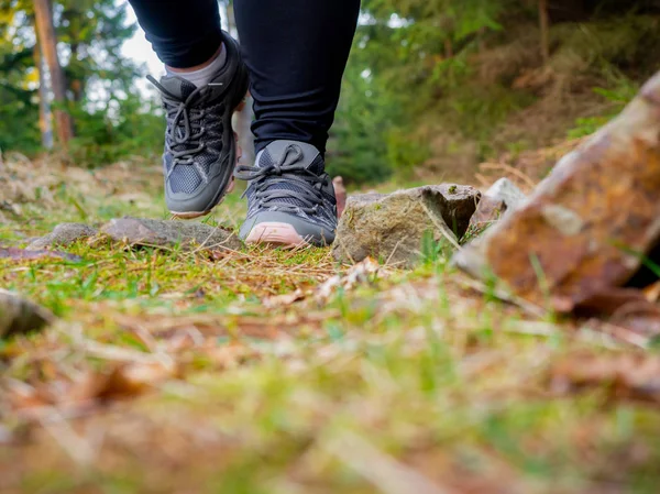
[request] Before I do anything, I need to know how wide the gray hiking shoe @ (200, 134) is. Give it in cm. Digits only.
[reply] 8.7
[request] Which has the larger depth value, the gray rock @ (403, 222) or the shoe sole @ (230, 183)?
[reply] shoe sole
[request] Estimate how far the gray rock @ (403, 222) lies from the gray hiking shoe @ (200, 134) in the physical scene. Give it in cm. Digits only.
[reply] 35.0
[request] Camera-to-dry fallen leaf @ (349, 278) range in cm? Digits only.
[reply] 79.1
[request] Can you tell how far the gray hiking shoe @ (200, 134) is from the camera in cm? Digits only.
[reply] 114.7
